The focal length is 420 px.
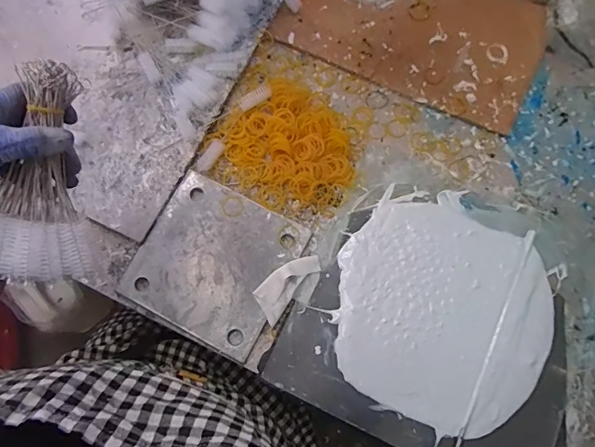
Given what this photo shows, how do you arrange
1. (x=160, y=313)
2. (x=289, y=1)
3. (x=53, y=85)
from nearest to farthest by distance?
1. (x=53, y=85)
2. (x=160, y=313)
3. (x=289, y=1)

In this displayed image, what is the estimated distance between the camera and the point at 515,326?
53.2cm

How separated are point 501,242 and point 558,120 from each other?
21.3cm

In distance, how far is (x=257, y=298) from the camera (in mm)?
534

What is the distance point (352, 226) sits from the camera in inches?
22.33

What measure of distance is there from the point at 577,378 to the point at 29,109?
667mm

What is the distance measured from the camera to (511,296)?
54.4 cm

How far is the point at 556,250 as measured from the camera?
0.572 m

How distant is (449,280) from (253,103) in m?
0.359

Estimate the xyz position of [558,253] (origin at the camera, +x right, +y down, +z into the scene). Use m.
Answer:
(0.340, 0.039, 0.571)

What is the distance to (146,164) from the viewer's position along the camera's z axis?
1.882 ft

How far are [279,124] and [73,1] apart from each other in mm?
393

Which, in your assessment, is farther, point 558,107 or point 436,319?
point 558,107

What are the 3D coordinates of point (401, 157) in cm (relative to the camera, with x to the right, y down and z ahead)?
(14.6, -9.3, 60.2)

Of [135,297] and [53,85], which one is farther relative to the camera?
[135,297]

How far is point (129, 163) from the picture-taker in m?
0.572

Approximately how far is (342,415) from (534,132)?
0.471 m

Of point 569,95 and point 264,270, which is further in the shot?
point 569,95

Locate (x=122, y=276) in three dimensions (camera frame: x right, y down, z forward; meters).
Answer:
(-0.233, 0.070, 0.541)

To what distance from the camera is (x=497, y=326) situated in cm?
53.2

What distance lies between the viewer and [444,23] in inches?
25.53

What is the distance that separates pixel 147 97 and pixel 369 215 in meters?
0.363

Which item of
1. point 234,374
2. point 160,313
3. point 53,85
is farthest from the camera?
point 234,374
